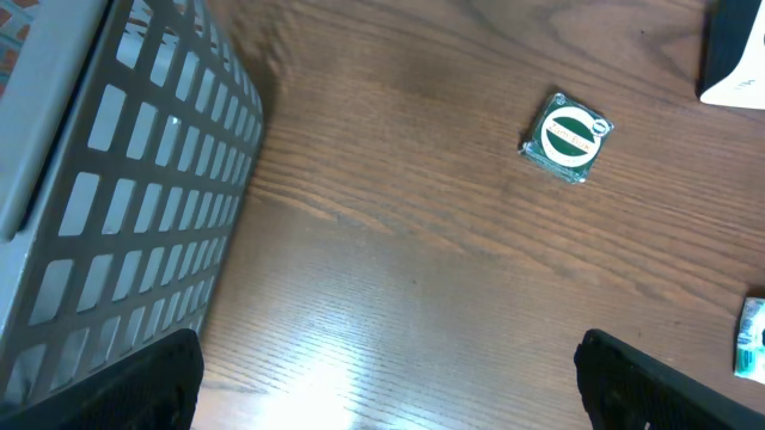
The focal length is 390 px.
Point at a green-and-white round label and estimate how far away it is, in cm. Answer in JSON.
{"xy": [571, 133], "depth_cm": 35.7}
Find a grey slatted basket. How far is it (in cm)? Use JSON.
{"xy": [132, 121], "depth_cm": 17.1}
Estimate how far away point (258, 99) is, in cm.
33.8
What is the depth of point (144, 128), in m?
0.184
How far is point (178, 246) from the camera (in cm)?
25.7
